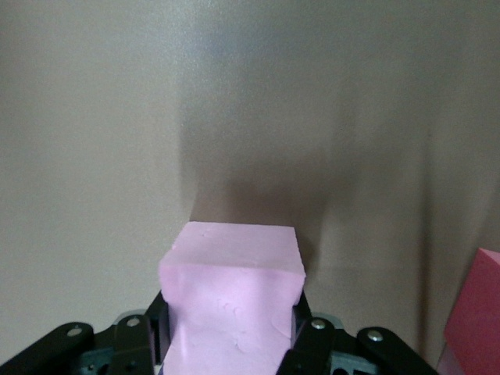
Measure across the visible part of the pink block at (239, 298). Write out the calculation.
Actual size ≈ 5.8 cm
Edge pixels: (164, 298), (298, 298)
Size in pixels = 298 - 164 = 134 px
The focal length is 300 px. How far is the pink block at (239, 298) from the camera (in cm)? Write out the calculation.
Distance = focal length * actual size / size in pixels = 300 * 5.8 / 134 = 13.0 cm
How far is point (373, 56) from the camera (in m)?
0.155
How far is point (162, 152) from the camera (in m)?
0.174
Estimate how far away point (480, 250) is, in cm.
17.1
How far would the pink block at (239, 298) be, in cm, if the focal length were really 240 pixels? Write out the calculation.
Distance = focal length * actual size / size in pixels = 240 * 5.8 / 134 = 10.4 cm
